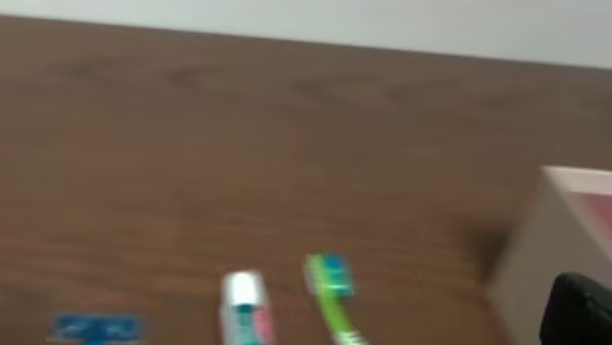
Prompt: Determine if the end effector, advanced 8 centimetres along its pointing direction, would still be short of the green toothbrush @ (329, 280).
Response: Yes

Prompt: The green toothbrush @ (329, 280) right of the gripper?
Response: Yes

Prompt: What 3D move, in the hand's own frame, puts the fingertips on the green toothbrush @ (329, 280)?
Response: 5.3 centimetres to the right, 17.5 centimetres down, 19.3 centimetres forward

